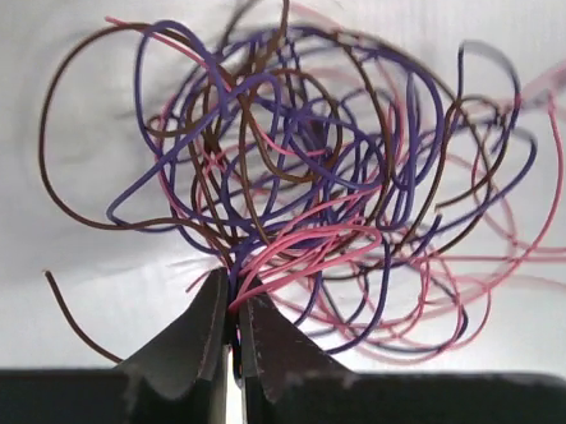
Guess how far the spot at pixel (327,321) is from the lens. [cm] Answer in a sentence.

In this image, the depth of the spot at pixel (327,321) is roughly 22.3 cm.

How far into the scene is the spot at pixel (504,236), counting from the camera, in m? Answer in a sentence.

The z-distance from the camera to the spot at pixel (504,236) is 0.260 m.

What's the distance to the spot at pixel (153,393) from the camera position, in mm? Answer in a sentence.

The range from the camera to the spot at pixel (153,393) is 38 mm.

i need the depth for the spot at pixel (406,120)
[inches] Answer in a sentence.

The spot at pixel (406,120) lies at roughly 8.5 in from the camera.

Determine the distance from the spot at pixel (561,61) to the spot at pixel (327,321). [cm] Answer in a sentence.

The vector from the spot at pixel (561,61) to the spot at pixel (327,321) has a length of 16.3 cm.

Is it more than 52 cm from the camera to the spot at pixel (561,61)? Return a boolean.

false

